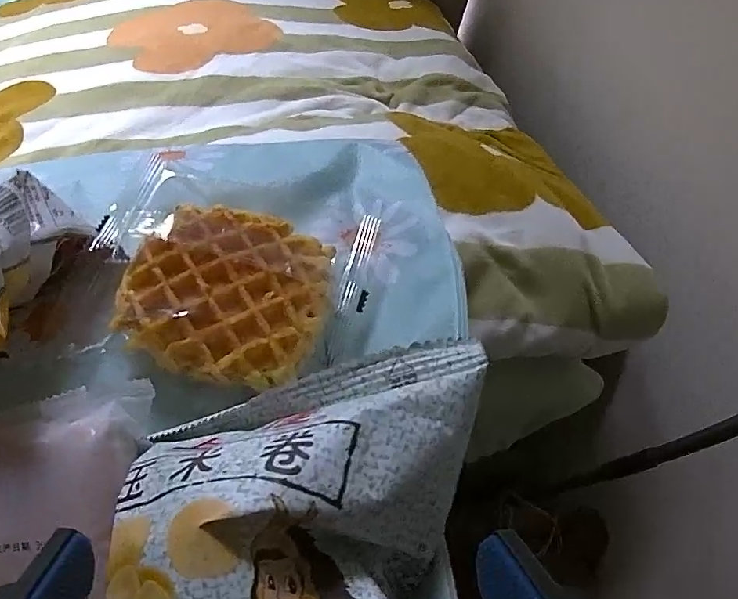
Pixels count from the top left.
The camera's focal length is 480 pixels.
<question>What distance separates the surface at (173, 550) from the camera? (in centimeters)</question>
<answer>7.8 centimeters</answer>
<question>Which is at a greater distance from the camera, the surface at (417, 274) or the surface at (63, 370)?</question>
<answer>the surface at (417, 274)</answer>
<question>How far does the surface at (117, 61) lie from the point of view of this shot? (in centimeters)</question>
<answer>61.6 centimeters</answer>
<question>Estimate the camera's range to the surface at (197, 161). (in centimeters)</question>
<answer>25.8 centimeters</answer>
